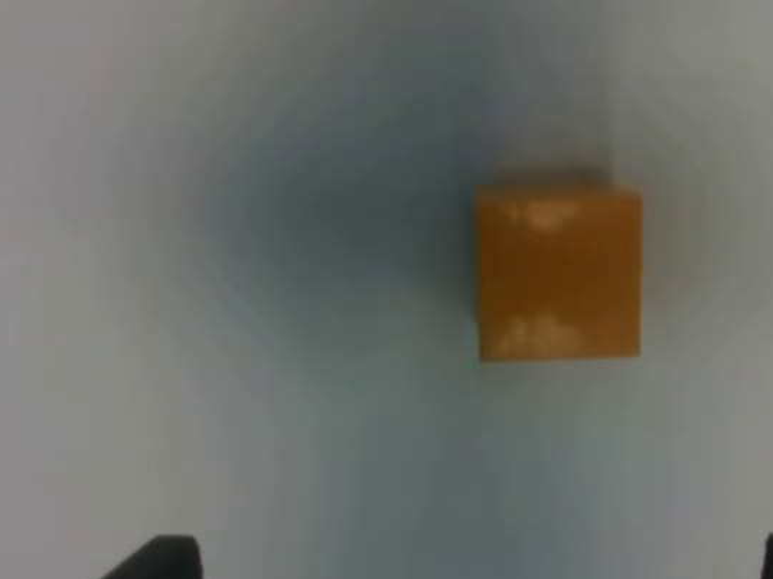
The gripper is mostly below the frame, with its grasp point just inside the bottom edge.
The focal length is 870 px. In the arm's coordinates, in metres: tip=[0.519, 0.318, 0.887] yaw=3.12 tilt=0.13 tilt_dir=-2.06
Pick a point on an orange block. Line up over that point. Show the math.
Orange block: pixel (560, 248)
Spot straight below the gripper: (446, 316)
Gap right in the image ≈ 0.025 m
Gap up in the image ≈ 0.029 m
Image right, in the arm's axes = (cos(yaw), sin(yaw)) = (cos(3.12), sin(3.12)) = (-1.000, 0.022)
Image up, in the arm's axes = (-sin(yaw), cos(yaw)) = (-0.022, -1.000)
Move = gap right × image right + gap up × image up = 0.025 × (-1.000, 0.022) + 0.029 × (-0.022, -1.000) = (-0.026, -0.028) m
Goal = tip + move = (0.519, 0.318) + (-0.026, -0.028) = (0.493, 0.290) m
Length of the move = √((-0.026)² + (-0.028)²) = 0.038 m
Already lined up (within 0.02 m)? 0.038 ≥ 0.02, so no
